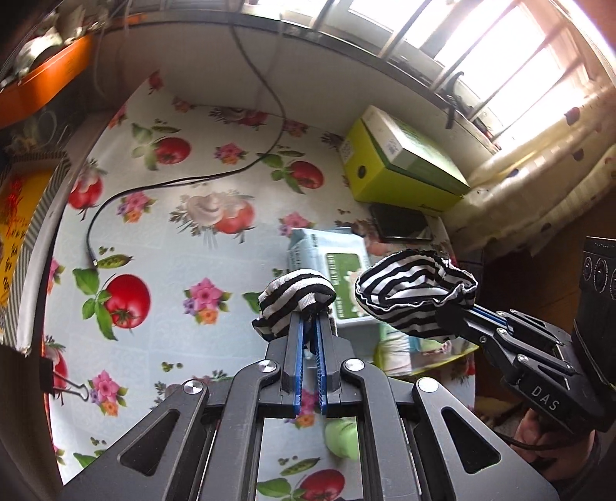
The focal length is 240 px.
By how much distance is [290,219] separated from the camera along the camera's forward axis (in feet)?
1.184

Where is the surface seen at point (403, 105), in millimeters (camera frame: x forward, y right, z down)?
(404, 211, -333)

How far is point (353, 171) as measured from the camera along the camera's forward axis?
43.4 cm

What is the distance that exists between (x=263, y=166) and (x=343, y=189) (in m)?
0.158

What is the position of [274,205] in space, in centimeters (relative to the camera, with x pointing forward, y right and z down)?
(35.9, -4.9, -8.2)

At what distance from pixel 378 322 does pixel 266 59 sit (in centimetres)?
46.8

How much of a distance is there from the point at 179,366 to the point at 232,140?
1.240 ft

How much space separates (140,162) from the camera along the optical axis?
0.952 feet

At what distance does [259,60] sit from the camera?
0.312 m

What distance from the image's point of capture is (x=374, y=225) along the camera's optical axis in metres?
0.428

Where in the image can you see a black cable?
(127,193)

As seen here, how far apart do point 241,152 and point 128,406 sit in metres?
0.423

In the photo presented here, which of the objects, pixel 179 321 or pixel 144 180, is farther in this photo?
pixel 144 180

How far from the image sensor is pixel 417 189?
1.373 ft

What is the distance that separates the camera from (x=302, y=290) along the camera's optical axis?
11.5 centimetres

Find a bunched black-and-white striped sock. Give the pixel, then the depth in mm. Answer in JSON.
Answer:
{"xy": [295, 299], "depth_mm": 115}

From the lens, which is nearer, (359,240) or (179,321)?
(179,321)

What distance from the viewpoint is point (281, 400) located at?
0.067 meters

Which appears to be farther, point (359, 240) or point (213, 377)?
point (359, 240)
